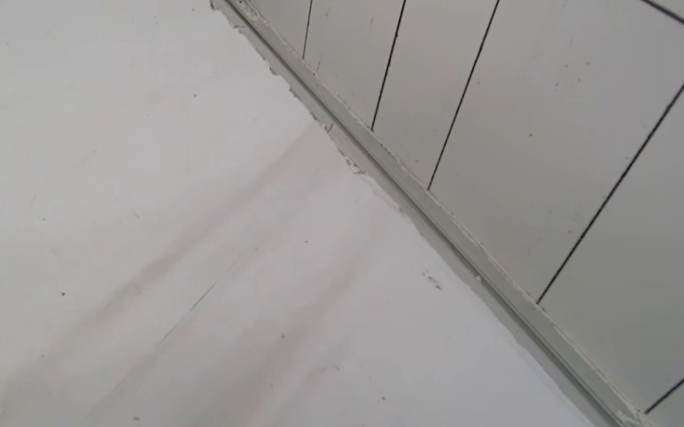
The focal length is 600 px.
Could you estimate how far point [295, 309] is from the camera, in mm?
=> 235
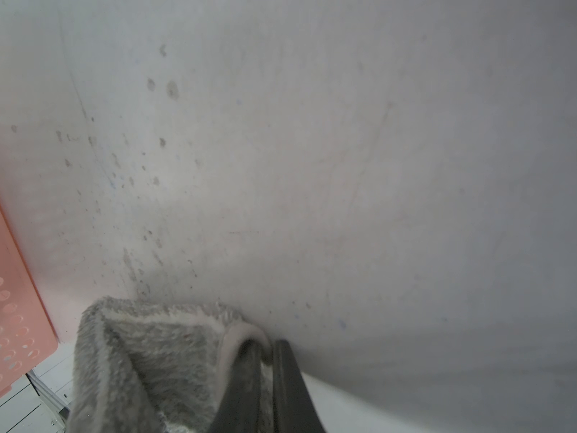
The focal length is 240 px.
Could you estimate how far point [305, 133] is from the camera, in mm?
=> 64
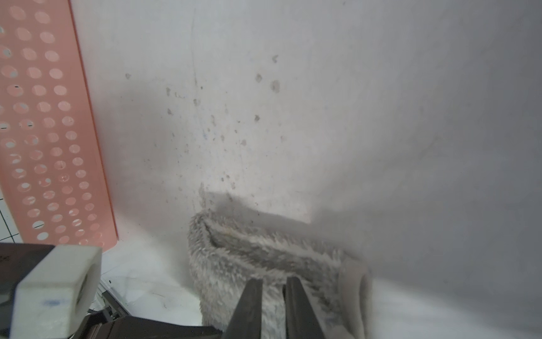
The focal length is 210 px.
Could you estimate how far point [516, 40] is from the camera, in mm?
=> 55
